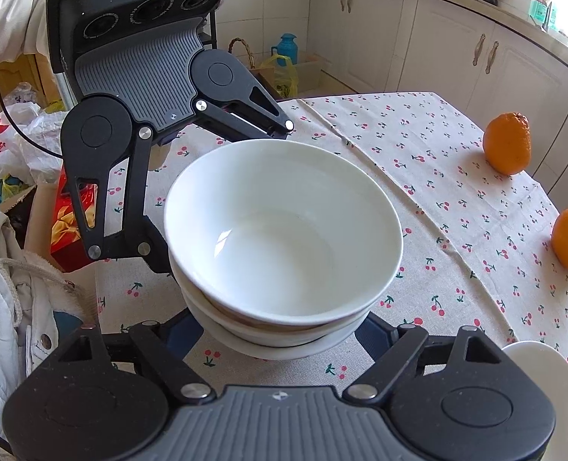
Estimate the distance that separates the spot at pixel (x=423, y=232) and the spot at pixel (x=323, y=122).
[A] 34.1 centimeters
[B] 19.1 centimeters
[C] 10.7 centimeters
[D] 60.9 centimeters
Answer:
[B]
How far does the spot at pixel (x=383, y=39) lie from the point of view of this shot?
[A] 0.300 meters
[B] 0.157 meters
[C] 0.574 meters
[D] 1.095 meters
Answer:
[D]
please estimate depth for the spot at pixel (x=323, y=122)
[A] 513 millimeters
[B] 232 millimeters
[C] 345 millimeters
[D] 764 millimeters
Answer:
[C]
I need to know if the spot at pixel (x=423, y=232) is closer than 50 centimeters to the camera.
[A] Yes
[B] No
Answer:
[A]
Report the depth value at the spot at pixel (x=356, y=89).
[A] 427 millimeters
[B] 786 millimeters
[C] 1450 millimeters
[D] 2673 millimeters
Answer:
[C]
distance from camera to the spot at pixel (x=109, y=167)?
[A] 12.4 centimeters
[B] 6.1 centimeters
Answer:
[A]
